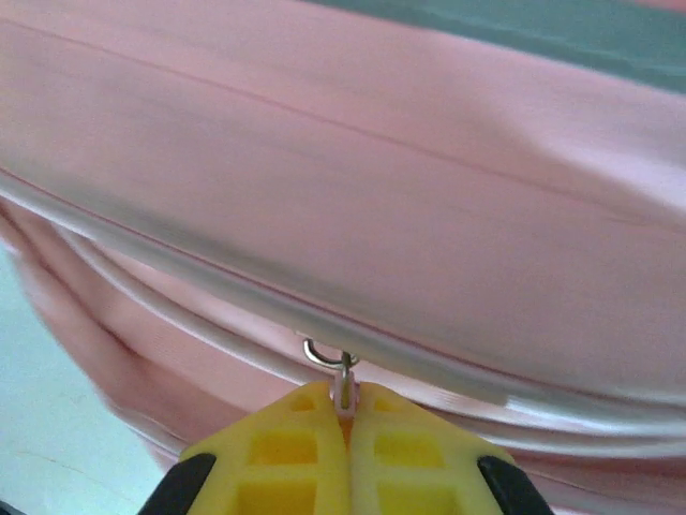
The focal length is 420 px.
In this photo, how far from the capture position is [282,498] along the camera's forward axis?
0.060m

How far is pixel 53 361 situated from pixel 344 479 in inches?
10.48

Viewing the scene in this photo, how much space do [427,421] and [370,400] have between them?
13 mm

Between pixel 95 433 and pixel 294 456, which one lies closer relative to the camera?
pixel 294 456

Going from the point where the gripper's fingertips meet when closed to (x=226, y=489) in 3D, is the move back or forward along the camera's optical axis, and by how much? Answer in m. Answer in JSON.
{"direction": "back", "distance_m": 0.038}

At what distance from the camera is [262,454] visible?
7.1 centimetres

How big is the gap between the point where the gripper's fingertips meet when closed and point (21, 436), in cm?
29.5

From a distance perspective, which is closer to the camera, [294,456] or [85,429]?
[294,456]

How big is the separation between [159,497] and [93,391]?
0.757ft

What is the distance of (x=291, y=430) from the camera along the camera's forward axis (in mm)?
72

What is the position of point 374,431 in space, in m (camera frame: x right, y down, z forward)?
(0.006, 0.030, 0.071)

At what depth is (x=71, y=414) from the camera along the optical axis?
0.257 m

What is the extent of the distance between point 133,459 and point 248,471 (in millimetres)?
230

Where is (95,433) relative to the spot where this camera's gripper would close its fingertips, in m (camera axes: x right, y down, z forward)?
(-0.149, 0.073, 0.158)

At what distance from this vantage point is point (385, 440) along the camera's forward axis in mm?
71

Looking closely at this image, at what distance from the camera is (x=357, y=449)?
0.216 ft

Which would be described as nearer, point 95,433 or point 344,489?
point 344,489

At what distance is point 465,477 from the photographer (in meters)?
0.058

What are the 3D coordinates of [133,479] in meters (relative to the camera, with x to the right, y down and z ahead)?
(-0.122, 0.130, 0.246)

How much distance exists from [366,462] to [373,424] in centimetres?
1.1

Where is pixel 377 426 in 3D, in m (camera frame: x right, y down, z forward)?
(0.006, 0.029, 0.073)

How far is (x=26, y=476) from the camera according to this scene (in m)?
0.283

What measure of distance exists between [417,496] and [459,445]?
1.1 cm

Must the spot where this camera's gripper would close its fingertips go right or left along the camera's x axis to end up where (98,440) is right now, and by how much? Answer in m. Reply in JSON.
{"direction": "left", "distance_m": 0.148}

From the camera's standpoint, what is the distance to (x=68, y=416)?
0.258m
